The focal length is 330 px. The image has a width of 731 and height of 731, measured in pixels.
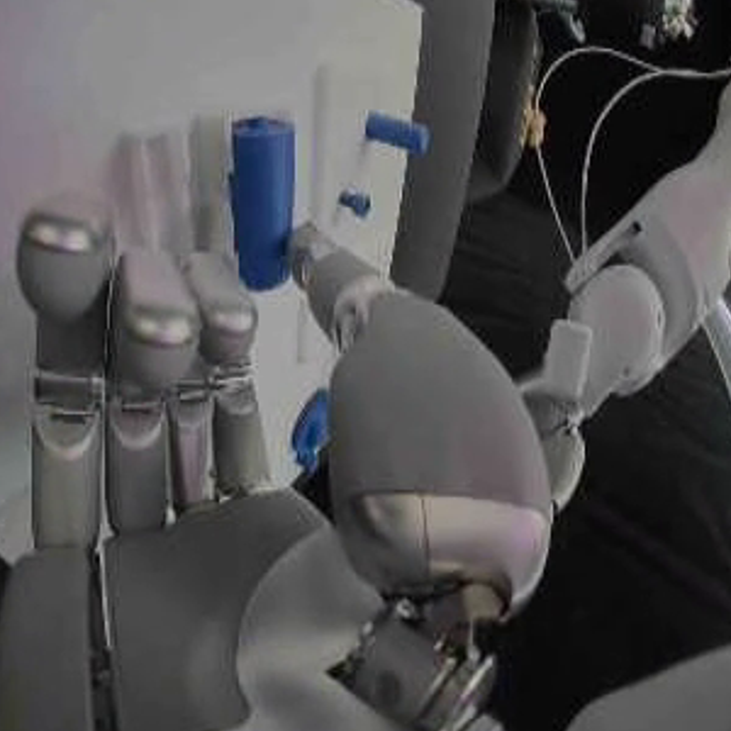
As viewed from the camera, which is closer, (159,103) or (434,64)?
(159,103)

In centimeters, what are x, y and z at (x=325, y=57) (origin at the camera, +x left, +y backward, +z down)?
(1.4, -14.4, -13.2)

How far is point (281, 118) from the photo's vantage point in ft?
0.443

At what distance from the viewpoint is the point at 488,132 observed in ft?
4.009

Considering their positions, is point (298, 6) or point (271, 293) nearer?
point (298, 6)

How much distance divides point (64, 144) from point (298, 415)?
257 mm

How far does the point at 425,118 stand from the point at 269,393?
10.83 inches

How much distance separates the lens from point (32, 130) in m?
0.049

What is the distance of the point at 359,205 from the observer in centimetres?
19.8

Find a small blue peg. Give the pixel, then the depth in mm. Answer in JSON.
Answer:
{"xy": [395, 130], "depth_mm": 188}

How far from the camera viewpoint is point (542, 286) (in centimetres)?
182.2

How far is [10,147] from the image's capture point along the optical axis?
1.75 inches

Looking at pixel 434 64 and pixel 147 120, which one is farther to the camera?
pixel 434 64

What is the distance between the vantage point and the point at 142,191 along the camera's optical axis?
0.091m

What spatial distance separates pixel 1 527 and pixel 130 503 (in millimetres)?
96

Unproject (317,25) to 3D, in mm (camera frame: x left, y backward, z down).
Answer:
(15, -130, -139)

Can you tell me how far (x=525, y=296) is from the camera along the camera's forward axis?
5.640 ft

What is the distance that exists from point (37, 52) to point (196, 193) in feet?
0.249

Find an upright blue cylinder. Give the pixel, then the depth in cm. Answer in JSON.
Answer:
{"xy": [259, 196], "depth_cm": 11.3}
